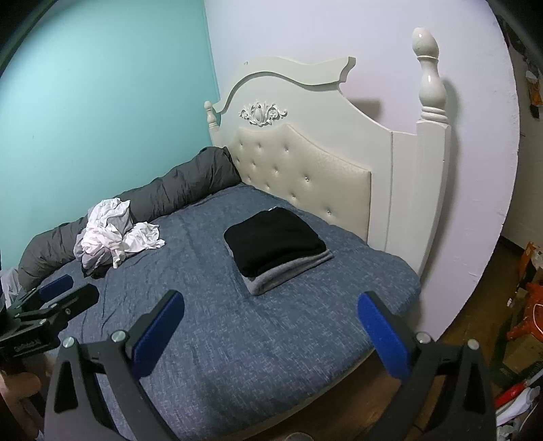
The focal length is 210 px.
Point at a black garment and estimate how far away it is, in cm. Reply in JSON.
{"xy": [274, 237], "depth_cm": 55.5}
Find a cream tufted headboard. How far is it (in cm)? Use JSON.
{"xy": [297, 140], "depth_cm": 67.2}
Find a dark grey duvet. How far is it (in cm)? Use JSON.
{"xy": [244, 357], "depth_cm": 36.6}
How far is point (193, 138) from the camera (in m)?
1.351
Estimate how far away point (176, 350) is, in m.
0.399
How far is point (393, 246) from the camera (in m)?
0.529
